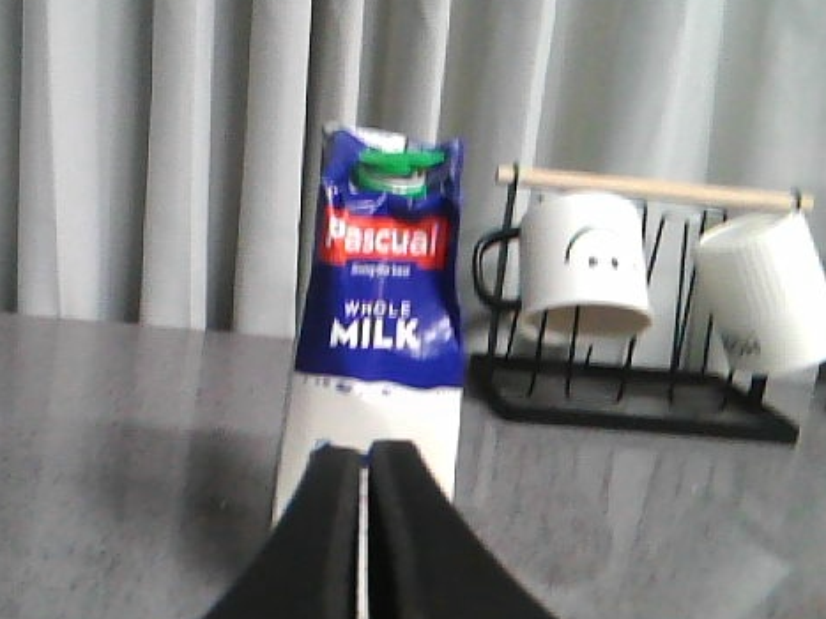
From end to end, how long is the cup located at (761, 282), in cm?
11.8
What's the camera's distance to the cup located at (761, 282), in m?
0.609
